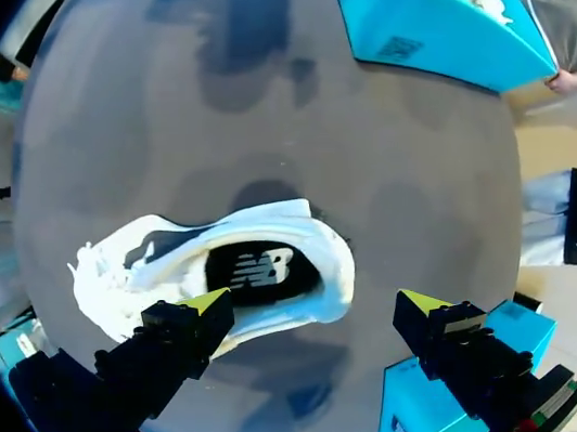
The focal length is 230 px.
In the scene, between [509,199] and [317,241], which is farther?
[509,199]

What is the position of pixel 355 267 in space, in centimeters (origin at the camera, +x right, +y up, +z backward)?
(7.0, -5.6, -23.2)

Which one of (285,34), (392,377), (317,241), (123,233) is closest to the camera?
(317,241)

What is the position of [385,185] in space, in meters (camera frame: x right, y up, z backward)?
(0.103, 0.032, -0.226)

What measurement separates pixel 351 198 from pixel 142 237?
202 millimetres

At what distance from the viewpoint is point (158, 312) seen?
0.076 m

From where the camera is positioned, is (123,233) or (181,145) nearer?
(123,233)

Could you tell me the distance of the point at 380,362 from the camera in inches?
9.91

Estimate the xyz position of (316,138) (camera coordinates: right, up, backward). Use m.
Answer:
(0.026, 0.077, -0.215)

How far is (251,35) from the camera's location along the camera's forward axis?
19.6 centimetres

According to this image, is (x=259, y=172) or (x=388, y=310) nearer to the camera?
(x=259, y=172)

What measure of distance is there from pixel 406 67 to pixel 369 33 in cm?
8.4

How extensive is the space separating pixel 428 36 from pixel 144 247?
0.316 metres

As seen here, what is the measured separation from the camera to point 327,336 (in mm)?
238

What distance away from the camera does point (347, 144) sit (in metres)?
0.219

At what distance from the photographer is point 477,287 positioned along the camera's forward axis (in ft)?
0.848

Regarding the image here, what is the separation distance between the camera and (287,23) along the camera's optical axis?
19.7 cm

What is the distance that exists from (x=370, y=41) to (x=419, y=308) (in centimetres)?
24.0

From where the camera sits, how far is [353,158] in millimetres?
220

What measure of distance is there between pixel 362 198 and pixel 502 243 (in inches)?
11.49

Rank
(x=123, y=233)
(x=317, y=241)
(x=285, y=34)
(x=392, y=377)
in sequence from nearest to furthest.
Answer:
(x=317, y=241), (x=123, y=233), (x=285, y=34), (x=392, y=377)

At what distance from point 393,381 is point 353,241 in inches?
8.64

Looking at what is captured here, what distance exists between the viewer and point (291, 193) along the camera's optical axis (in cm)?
21.9
